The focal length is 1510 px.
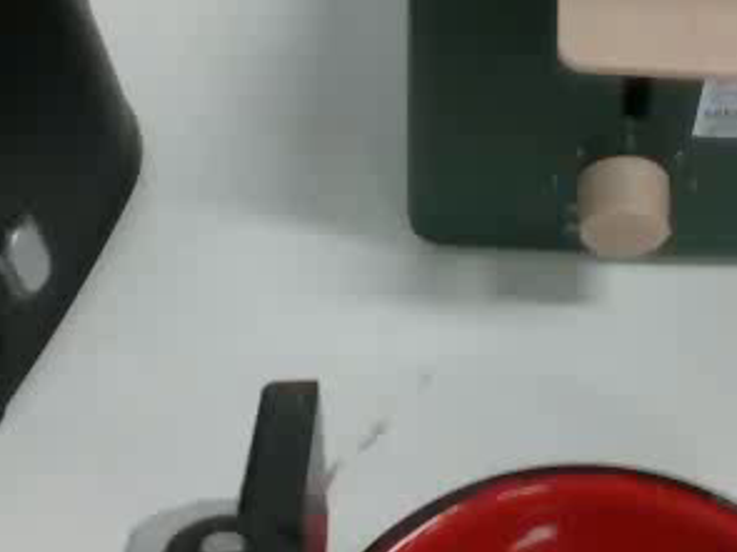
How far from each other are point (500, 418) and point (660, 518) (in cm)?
8.6

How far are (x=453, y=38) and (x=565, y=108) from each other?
44 mm

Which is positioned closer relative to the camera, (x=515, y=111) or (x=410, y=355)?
(x=515, y=111)

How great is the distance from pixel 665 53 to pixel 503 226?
13.0 cm

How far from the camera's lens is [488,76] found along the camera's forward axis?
41.6 centimetres

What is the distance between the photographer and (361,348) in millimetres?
484

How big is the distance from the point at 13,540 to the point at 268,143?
6.36 inches

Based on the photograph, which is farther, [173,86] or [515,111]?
[173,86]

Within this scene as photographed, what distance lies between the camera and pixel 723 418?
18.38 inches

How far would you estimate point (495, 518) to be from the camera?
0.395m

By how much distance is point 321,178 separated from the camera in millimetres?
520

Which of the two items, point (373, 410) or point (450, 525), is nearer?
point (450, 525)

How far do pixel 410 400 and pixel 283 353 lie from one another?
1.74 inches

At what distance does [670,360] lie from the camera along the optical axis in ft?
1.568

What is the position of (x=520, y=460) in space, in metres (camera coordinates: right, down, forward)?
(0.047, 0.057, 0.462)

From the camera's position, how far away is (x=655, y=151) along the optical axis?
442 millimetres

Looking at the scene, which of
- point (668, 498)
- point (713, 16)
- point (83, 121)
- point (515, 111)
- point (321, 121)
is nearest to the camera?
point (713, 16)

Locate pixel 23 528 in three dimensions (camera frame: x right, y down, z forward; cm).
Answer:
(-10.3, 7.5, 45.7)

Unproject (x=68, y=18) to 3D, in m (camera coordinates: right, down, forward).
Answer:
(-0.088, -0.076, 0.446)

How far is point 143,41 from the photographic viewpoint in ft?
1.827

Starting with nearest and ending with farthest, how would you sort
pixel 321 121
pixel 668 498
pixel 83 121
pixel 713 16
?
pixel 713 16, pixel 668 498, pixel 83 121, pixel 321 121

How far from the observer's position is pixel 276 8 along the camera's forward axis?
56.3 centimetres

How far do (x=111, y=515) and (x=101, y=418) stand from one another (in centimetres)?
3.3
